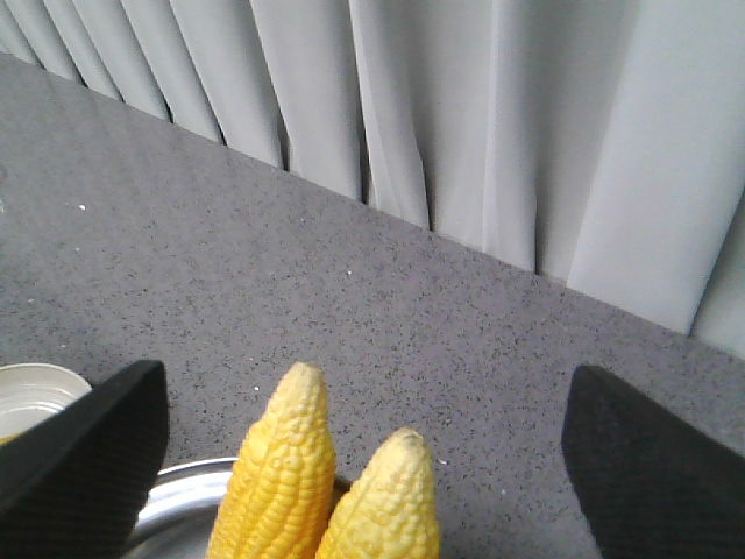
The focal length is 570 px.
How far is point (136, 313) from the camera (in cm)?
56.7
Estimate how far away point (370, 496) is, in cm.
19.6
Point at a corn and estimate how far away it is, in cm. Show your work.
Pixel: (272, 515)
Opposite edges: (238, 454), (332, 487)
Span in pixels = sqrt((332 - 238)^2 + (487 - 454)^2) = 100 px
Real span: about 4.0 cm
Distance from the camera = focal length * real span / span in pixels = 570 * 4.0 / 100 = 22.8 cm
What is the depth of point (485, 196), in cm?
50.6
